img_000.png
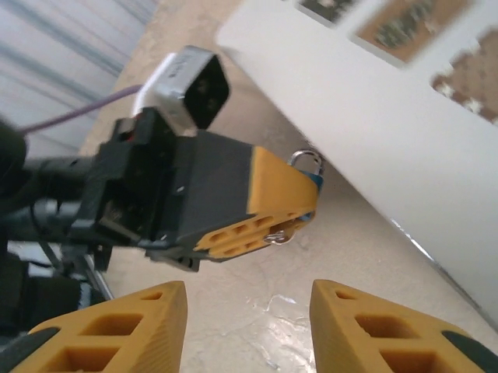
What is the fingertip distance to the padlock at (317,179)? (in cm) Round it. about 10 cm
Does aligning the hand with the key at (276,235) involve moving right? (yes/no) yes
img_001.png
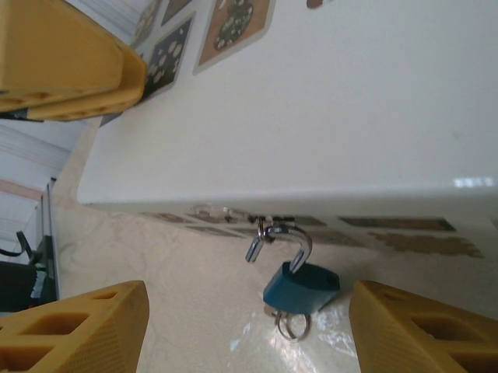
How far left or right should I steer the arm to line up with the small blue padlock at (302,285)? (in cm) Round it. 2 cm to the right
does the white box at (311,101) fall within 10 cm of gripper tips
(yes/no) yes
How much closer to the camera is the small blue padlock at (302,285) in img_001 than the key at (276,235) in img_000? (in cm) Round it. 5 cm
